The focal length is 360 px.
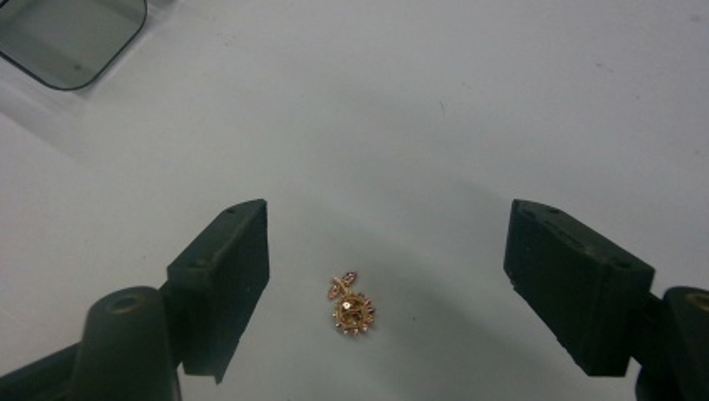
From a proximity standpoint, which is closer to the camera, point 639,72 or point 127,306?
point 127,306

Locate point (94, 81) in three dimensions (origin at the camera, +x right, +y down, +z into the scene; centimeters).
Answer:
(-12.2, -5.6, 16.9)

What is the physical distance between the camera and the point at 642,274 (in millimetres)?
62

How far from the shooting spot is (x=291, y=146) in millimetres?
153

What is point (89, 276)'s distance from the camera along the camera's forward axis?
0.140m

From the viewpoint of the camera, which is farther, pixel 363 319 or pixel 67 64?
pixel 67 64

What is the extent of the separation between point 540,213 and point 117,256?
14.9 cm

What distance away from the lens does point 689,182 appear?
140 mm

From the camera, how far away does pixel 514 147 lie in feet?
0.486

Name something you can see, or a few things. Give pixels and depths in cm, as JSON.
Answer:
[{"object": "small gold pendant", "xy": [353, 306], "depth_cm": 13.1}]

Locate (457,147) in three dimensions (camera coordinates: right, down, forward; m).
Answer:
(0.042, -0.021, 0.149)

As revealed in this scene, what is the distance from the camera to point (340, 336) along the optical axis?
0.422 feet

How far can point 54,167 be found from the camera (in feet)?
0.512

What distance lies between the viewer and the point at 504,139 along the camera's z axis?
0.490 feet

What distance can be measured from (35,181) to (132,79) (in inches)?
2.37

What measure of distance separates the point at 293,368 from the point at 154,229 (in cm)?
7.7

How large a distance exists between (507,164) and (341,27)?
3.88 inches
